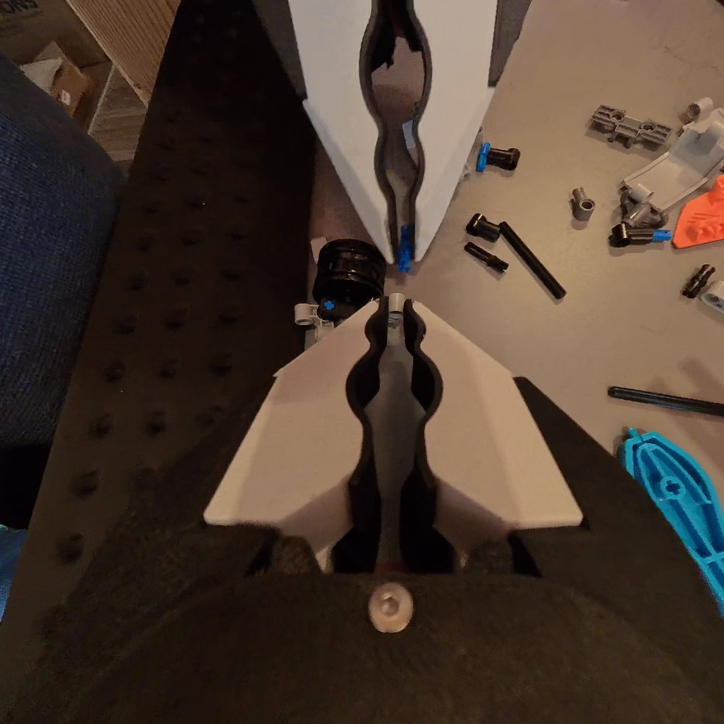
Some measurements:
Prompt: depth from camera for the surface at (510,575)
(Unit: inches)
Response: about 2.1 in

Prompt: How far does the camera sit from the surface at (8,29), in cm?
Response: about 194.5 cm

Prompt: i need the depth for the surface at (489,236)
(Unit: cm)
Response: about 17.7 cm

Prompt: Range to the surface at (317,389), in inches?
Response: about 3.6 in

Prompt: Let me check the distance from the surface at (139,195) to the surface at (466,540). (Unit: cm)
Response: about 22.0 cm

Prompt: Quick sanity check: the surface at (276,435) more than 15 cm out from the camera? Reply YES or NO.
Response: NO

